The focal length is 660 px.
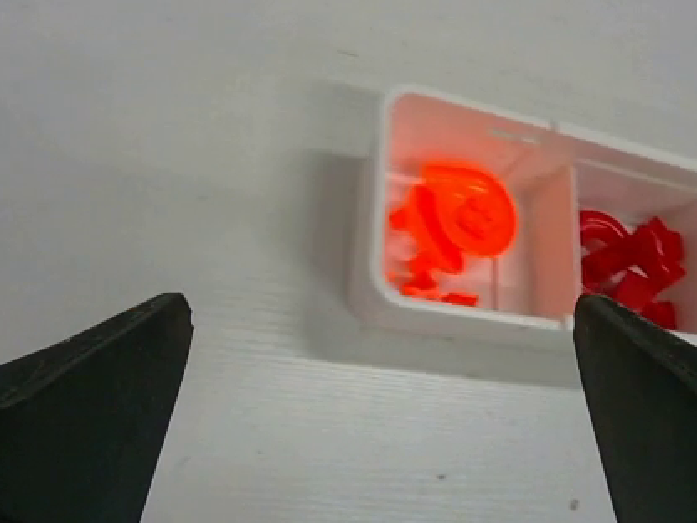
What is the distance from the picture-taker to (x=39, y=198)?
0.278 metres

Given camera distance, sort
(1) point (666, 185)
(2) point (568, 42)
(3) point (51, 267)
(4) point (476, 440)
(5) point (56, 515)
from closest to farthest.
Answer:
(5) point (56, 515)
(3) point (51, 267)
(4) point (476, 440)
(1) point (666, 185)
(2) point (568, 42)

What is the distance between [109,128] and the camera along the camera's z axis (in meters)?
0.295

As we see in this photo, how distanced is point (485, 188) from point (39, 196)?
197 millimetres

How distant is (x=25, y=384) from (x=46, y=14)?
10.19 inches

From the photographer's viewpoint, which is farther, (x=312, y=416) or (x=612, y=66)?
(x=612, y=66)

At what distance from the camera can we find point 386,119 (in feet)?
0.876

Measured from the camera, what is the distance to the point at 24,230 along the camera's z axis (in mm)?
273

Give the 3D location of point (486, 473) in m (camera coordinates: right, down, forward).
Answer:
(0.064, 0.097, 0.298)

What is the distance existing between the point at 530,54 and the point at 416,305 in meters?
0.216

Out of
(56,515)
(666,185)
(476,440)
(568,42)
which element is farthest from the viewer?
(568,42)

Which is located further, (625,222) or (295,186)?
(625,222)

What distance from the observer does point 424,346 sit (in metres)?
0.308

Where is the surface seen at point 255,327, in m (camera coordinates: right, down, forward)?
(-0.039, 0.028, 0.287)

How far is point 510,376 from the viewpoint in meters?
0.316

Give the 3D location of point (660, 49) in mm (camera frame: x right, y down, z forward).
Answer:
(214, -146, 424)

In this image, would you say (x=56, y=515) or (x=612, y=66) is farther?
(x=612, y=66)

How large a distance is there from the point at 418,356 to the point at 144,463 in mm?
190

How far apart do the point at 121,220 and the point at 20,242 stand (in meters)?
0.038

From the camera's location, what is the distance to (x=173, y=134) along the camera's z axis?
0.994 ft

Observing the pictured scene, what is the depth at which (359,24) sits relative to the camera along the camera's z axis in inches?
13.89

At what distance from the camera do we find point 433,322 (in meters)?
0.273

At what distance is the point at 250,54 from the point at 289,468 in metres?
0.196
